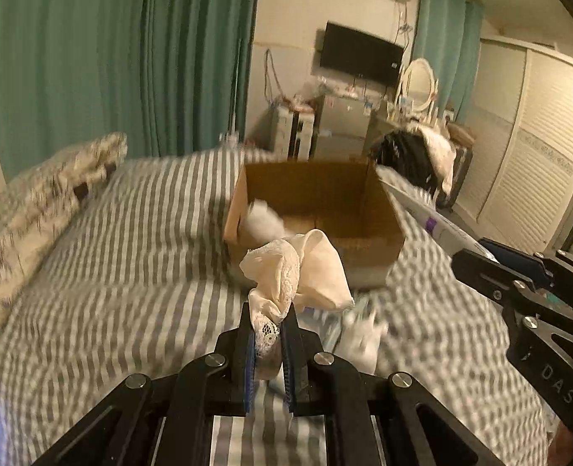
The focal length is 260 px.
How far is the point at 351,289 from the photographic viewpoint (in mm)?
336

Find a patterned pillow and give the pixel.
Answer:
[26,218]

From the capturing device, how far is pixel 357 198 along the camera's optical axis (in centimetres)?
45.5

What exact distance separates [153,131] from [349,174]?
211.6 centimetres

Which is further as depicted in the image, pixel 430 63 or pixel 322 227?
pixel 430 63

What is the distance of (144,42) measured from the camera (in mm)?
1405

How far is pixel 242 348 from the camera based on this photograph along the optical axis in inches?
3.07

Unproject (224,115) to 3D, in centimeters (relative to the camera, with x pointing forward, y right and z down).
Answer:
(202.9, -51.7, -102.8)

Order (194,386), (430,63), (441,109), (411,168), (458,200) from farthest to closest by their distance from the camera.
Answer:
(458,200) → (441,109) → (430,63) → (411,168) → (194,386)

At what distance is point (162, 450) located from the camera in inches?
1.34

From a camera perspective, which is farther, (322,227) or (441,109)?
(441,109)

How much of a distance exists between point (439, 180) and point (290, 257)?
1.316 meters

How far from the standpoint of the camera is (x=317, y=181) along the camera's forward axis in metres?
0.431

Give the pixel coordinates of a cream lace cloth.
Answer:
(297, 270)

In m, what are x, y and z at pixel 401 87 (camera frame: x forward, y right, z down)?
(1.858, 1.046, -1.299)

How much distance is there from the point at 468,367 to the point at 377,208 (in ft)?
0.857

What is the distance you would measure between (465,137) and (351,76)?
4.026ft

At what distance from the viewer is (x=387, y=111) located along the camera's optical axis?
6.215 feet

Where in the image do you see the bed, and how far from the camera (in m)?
[130, 273], 0.337 m

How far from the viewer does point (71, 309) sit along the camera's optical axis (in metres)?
0.254

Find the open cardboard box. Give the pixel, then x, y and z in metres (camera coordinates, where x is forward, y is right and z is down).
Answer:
(359,243), at (0.281, 0.083, 0.012)
